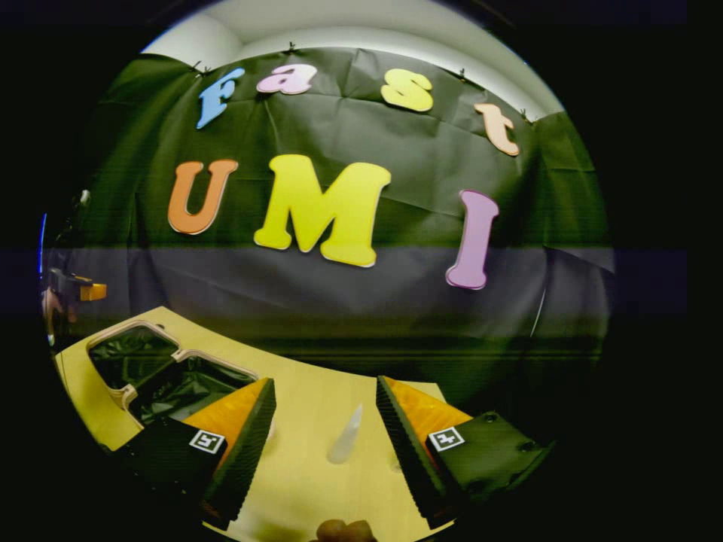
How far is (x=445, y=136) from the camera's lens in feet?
2.304

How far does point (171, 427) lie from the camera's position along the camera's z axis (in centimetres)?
5.7

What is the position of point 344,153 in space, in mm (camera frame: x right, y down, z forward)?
(-39, -437, 730)

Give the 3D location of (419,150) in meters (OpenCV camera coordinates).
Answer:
(0.203, -0.447, 0.714)

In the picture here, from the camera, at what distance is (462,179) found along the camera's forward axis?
2.376 feet

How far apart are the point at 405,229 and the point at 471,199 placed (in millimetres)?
259

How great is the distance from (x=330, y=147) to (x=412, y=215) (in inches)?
14.52

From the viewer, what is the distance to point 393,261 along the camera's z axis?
30.39 inches

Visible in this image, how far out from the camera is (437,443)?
6.8 centimetres

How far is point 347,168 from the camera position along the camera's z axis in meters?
0.732

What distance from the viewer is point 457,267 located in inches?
29.86

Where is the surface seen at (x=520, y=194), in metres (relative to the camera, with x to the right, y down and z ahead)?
(0.591, -0.327, 0.732)

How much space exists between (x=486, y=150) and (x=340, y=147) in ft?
1.692

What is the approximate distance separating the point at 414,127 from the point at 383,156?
179mm

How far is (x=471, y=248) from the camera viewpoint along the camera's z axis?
0.749m

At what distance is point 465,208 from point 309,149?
1.808 ft

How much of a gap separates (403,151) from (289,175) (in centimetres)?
38.1

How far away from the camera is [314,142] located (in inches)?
28.69
